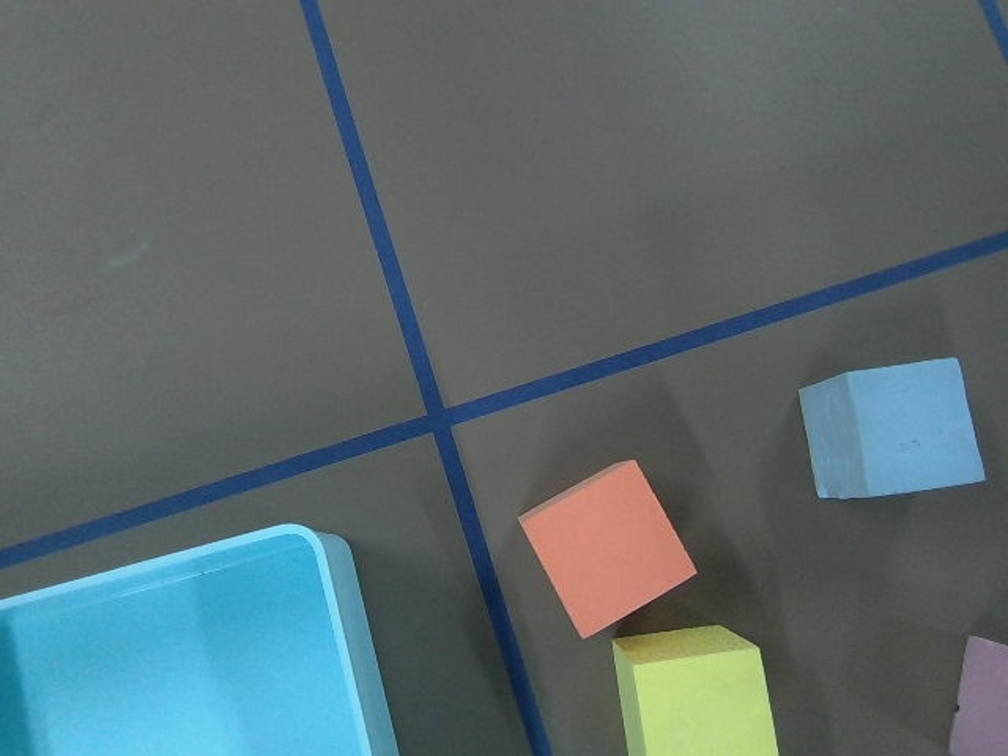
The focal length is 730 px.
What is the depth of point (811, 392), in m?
0.399
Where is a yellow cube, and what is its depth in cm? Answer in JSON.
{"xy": [695, 700], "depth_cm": 32.9}
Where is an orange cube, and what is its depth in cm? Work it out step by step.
Location: (610, 552)
Edges: (574, 487), (640, 606)
Size in the image = √((640 - 574)² + (606 - 487)²) = 136 px
Physical size ≈ 6.2 cm
Depth = focal length · physical size / size in the image = 730 · 6.2 / 136 = 33.3 cm
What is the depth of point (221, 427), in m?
0.402
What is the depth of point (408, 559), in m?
0.395
